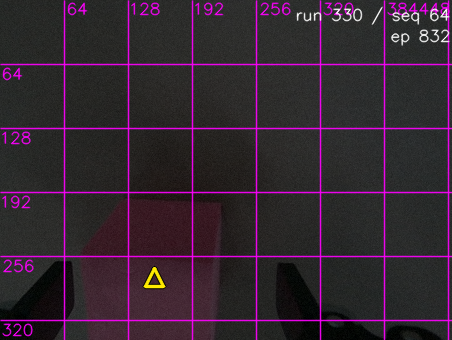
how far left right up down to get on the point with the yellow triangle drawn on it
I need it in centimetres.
0.7 left and 1.1 up
